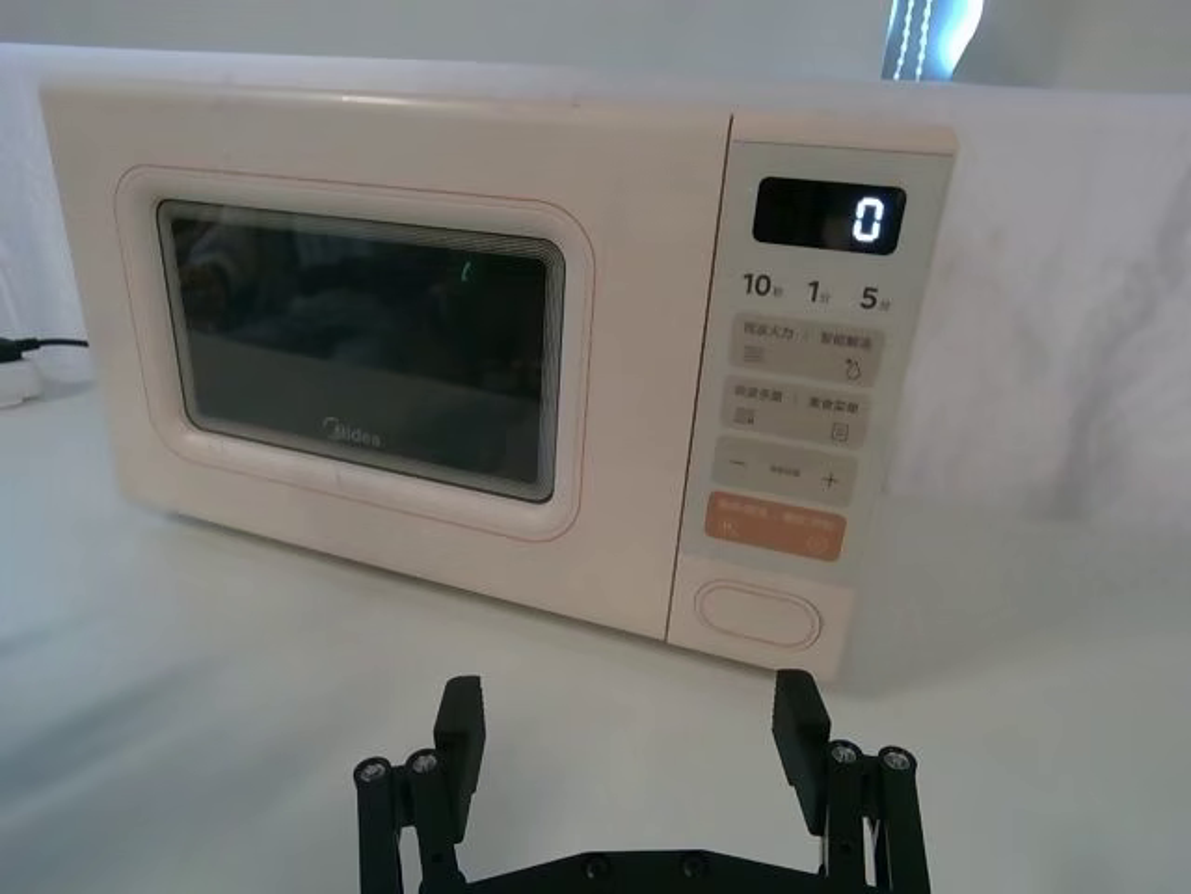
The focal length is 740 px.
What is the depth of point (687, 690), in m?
0.348
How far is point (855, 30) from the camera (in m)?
0.594
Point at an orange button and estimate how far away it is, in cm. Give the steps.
Position in the image: (741, 520)
Edges: (706, 512), (841, 539)
Span in the image = sqrt((841 - 706)**2 + (539 - 512)**2) = 138 px
True span ~ 5.8 cm
Depth = focal length * true span / span in the image = 740 * 5.8 / 138 = 31.1 cm
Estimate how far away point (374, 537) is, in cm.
39.6
